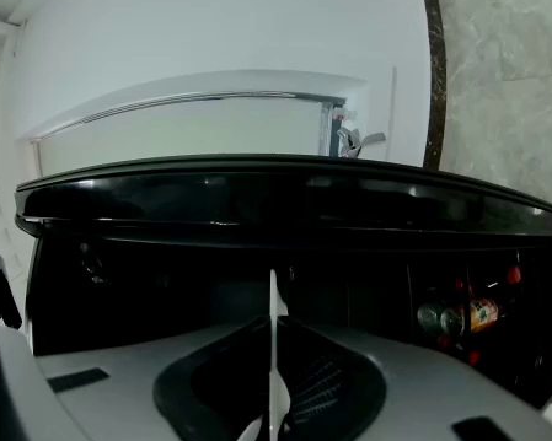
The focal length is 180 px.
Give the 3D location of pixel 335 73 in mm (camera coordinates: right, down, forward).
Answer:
(201, -500, 524)

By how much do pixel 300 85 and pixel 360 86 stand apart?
23.2 centimetres

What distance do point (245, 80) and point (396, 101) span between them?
0.56 metres

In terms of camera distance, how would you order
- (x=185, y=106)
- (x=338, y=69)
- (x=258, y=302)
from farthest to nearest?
(x=185, y=106)
(x=338, y=69)
(x=258, y=302)

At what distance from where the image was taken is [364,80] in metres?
0.53

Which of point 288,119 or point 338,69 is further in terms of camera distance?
point 288,119

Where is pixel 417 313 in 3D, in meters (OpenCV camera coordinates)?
(0.299, 0.194, 0.312)

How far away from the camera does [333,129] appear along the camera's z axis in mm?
798

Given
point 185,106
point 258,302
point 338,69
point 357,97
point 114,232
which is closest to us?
point 114,232

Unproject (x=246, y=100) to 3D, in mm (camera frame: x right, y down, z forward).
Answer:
(-129, -541, 748)

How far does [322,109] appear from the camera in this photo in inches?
30.09

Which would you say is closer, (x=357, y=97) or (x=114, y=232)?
(x=114, y=232)

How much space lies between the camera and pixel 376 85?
1.726 feet

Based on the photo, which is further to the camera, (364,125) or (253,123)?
(253,123)

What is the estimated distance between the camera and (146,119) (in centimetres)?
76.3

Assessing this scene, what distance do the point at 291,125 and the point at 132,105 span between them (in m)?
0.82

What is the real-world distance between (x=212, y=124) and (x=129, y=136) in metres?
0.48

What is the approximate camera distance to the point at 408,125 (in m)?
0.56

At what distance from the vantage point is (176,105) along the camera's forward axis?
0.75m

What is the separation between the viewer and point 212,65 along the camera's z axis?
52.0 centimetres

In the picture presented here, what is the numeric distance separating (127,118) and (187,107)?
1.206 ft

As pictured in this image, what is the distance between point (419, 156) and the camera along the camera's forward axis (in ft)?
1.91

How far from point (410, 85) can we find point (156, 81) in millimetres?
938
